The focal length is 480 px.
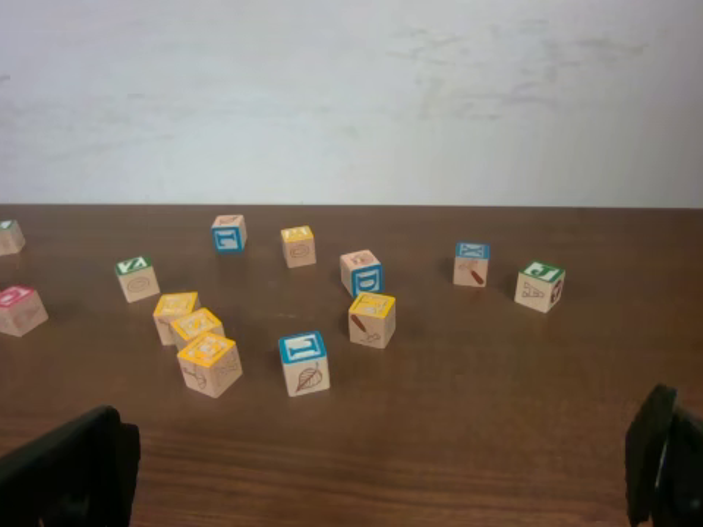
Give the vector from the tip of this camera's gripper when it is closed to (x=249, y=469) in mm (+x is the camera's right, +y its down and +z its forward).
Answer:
(-62, 90, 192)

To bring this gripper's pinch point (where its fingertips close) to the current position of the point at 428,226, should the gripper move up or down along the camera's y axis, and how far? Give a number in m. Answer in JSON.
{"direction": "up", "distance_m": 0.080}

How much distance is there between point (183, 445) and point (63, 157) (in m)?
0.524

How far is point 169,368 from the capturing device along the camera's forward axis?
1.217ft

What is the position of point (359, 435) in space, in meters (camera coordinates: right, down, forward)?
(0.005, 0.110, 0.305)

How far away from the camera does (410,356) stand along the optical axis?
0.370 metres

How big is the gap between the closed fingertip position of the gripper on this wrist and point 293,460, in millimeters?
217

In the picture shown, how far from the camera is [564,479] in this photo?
271 mm

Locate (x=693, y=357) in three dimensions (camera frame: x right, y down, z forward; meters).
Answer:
(0.262, 0.072, 0.357)

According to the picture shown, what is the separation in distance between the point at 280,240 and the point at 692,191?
1.705ft

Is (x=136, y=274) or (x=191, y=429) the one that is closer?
(x=191, y=429)

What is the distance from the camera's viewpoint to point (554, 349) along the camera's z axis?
371 mm

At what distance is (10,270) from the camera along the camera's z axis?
525 millimetres

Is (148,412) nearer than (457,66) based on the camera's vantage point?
Yes

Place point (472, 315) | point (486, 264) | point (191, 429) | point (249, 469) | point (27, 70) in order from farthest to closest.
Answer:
point (27, 70) > point (486, 264) > point (472, 315) > point (191, 429) > point (249, 469)

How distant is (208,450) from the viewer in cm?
30.0

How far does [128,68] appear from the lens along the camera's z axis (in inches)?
22.95

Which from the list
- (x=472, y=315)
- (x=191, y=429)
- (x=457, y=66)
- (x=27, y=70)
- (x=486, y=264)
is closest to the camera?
(x=191, y=429)

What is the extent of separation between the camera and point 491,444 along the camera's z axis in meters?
0.294

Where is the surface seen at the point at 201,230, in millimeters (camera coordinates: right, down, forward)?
(-186, -41, 592)

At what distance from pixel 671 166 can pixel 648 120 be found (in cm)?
7.1

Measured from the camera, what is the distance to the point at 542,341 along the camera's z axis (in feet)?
1.243

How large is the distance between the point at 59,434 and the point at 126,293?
412 millimetres

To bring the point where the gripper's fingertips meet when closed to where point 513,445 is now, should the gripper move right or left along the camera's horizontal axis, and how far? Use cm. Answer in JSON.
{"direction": "right", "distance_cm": 9.9}

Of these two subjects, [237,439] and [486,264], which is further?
[486,264]

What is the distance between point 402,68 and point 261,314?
329 mm

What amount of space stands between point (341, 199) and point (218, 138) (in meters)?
0.179
